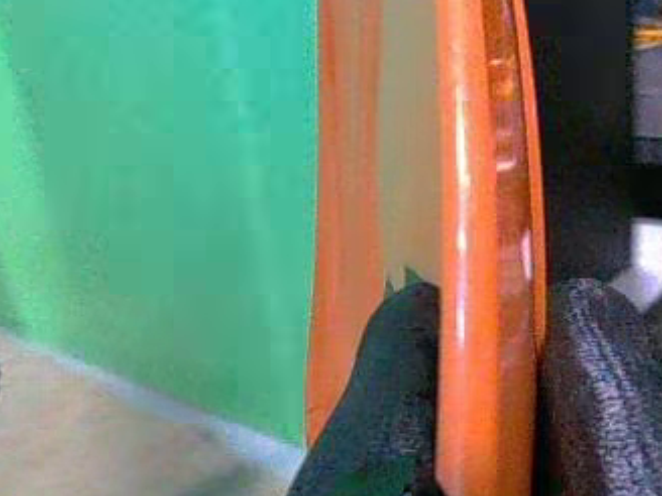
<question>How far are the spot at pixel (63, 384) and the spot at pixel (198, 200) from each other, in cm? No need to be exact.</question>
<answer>My estimate is 19 cm.</answer>
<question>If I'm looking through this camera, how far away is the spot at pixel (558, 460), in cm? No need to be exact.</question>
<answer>6 cm or so.</answer>
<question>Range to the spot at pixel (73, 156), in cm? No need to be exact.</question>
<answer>Estimated at 45 cm.</answer>
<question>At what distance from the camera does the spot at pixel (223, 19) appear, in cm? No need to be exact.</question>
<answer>Roughly 33 cm from the viewpoint.</answer>
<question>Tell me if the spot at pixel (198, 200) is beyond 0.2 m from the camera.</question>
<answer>yes</answer>
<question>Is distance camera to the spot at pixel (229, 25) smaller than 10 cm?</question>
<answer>no</answer>
